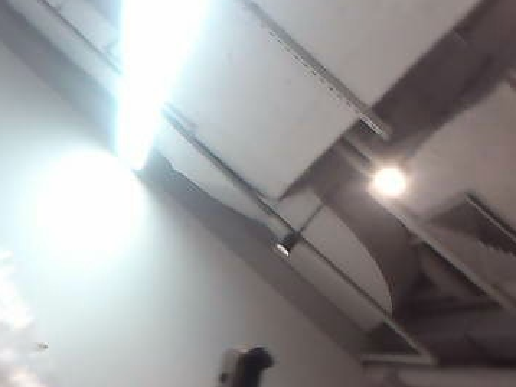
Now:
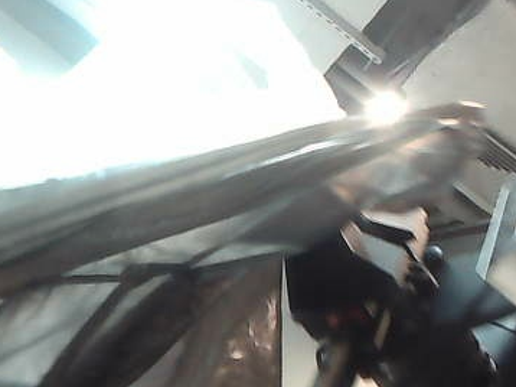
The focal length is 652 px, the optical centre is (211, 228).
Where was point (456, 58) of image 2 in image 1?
[461, 139]
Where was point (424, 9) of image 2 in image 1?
[432, 90]
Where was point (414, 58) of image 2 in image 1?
[418, 136]
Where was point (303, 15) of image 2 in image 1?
[315, 87]
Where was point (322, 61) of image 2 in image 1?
[330, 132]
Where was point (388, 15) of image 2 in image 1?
[397, 93]
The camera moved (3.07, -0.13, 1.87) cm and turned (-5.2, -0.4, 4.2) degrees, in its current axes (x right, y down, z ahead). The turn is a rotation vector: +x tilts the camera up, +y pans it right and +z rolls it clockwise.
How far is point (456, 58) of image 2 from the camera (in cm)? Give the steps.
In image 1: (461, 139)
Lens distortion: small
With the camera's turn undone = (461, 139) rotated by (5.2, 0.4, -4.2) degrees = (461, 59)
Disparity in x = 461 − 456 = 5 px, too small to triangulate
Estimated depth ≈ 303.9 cm
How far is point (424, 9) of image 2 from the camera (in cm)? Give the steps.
In image 1: (432, 90)
Lens distortion: small
With the camera's turn undone = (432, 90) rotated by (5.2, 0.4, -4.2) degrees = (429, 10)
Disparity in x = 429 − 424 = 5 px, too small to triangulate
Estimated depth ≈ 307.3 cm
